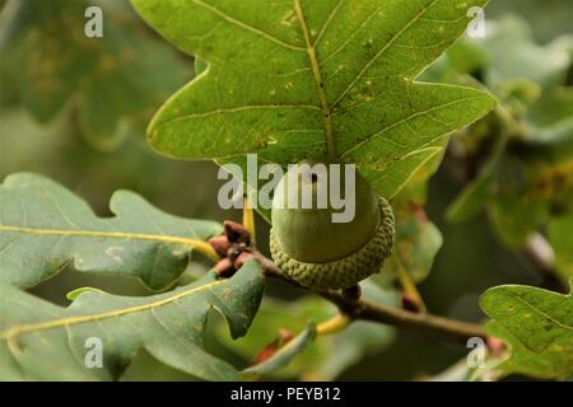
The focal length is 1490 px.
Estimate depth: the acorn located at (326, 237). -> 19.2 cm
Not the pixel distance, the real one: how far is the textured acorn cap located at (343, 265) from the brown branch located at (386, 310)? -> 3.3 cm
Next: the brown branch located at (386, 310) or point (183, 332), which is closer to the camera? -> point (183, 332)
